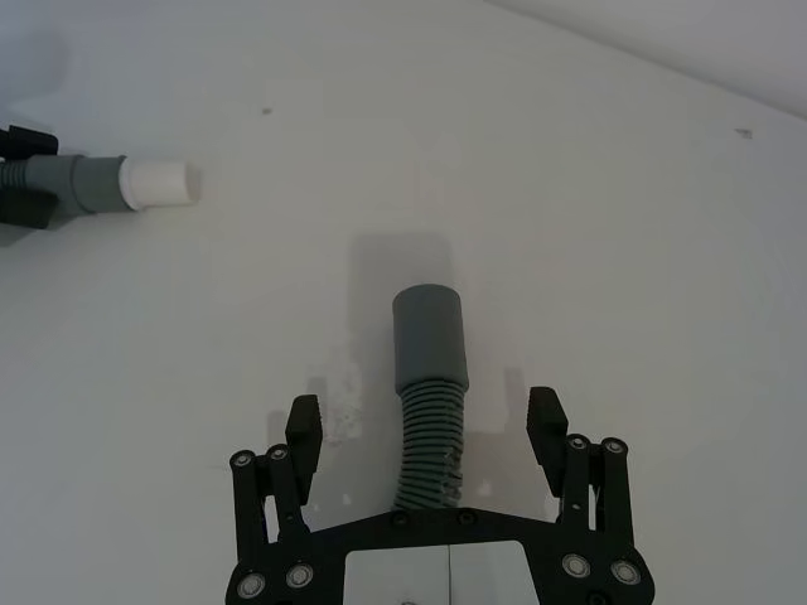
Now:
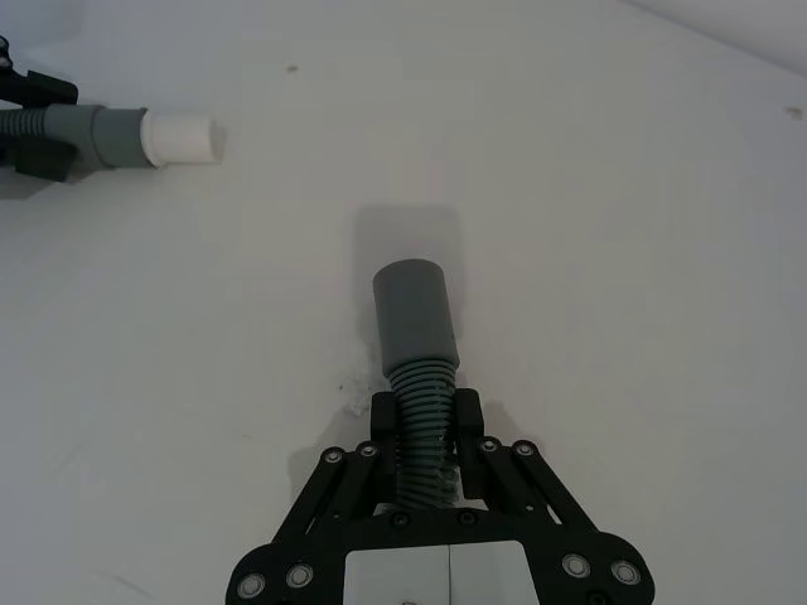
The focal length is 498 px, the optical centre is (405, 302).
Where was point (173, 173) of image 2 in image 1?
[152, 215]
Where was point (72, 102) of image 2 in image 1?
[53, 153]
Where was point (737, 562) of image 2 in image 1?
[715, 570]
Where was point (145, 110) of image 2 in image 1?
[124, 157]
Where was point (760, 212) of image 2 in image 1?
[718, 227]
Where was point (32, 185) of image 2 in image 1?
[14, 234]
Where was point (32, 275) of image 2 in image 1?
[14, 321]
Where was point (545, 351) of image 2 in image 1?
[518, 371]
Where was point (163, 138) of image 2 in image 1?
[141, 182]
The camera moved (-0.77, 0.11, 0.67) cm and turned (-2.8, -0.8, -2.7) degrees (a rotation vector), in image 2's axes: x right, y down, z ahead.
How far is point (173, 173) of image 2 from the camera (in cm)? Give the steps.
In image 1: (152, 215)
Lens distortion: small
Corrected for the turn = (152, 215) rotated by (2.8, 0.8, 2.7) degrees = (163, 179)
Disparity in x = 163 - 173 = -10 px
Pixels from centre = 163 - 405 = -242 px
Depth = (focal length × move right - pixels from centre × move ahead) / disparity = (498 × (-0.77) - (-242) × 0.67) / (-10) = (-383.46 - (-162.14)) / (-10) = -221.32 / (-10) = 22.1 cm
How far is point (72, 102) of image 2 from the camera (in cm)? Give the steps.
In image 1: (53, 153)
Lens distortion: small
Corrected for the turn = (53, 153) rotated by (2.8, 0.8, 2.7) degrees = (66, 111)
Disparity in y = 111 - 102 = 9 px, too small to triangulate
Estimated depth ≈ 21.7 cm
